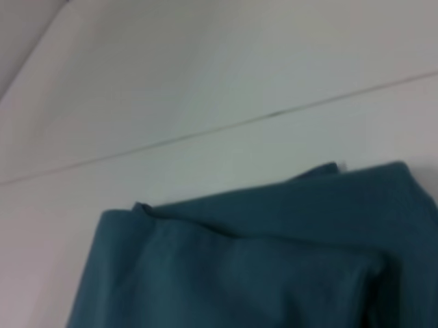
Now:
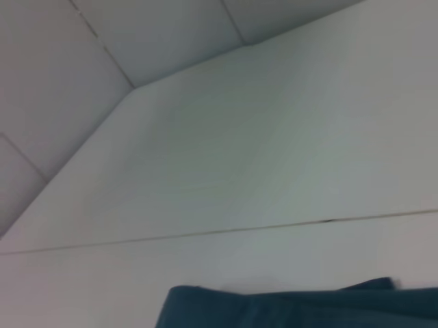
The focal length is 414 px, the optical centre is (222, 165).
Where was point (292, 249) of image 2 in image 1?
[239, 148]
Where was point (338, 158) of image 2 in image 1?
[283, 47]
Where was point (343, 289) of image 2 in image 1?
[289, 180]
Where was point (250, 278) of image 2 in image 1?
[198, 183]
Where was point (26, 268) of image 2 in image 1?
out of view
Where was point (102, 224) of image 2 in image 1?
[47, 151]
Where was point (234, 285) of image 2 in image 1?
[183, 192]
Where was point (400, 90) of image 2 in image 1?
out of view
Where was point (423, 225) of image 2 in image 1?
[368, 104]
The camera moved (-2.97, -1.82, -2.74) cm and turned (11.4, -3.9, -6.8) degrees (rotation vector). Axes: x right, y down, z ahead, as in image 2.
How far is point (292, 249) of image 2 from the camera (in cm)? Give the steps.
In image 1: (239, 148)
Lens distortion: small
Without the rotation = (239, 148) rotated by (-11.4, 3.9, 6.8) degrees = (265, 235)
Parallax in x = 265 - 292 = -27 px
Pixels from centre = 265 - 222 = 43 px
Depth = (focal length · move right - pixels from centre · move ahead) / parallax = (414 · (-2.97) - 43 · (-2.74)) / (-27) = (-1229.58 - (-117.82)) / (-27) = -1111.76 / (-27) = 41.2 cm
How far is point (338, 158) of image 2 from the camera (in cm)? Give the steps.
In image 1: (283, 47)
Lens distortion: small
Without the rotation = (283, 47) rotated by (-11.4, 3.9, 6.8) degrees = (318, 141)
Parallax in x = 318 - 338 = -20 px
Pixels from centre = 318 - 222 = 96 px
Depth = (focal length · move right - pixels from centre · move ahead) / parallax = (414 · (-2.97) - 96 · (-2.74)) / (-20) = (-1229.58 - (-263.04)) / (-20) = -966.54 / (-20) = 48.3 cm
